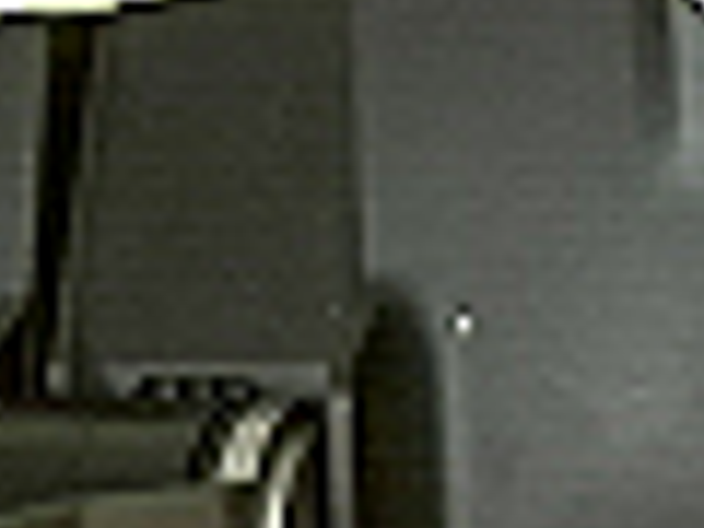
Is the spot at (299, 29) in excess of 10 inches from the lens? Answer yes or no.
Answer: Yes.
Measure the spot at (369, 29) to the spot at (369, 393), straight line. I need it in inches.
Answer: It comes to 6.9 inches.
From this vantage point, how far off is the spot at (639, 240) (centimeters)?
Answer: Looks like 47.2 centimeters.
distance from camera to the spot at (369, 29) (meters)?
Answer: 0.523 meters from the camera.
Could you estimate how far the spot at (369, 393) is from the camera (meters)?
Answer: I'd say 0.488 meters.
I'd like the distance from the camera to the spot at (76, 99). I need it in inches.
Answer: It's 24.3 inches away.
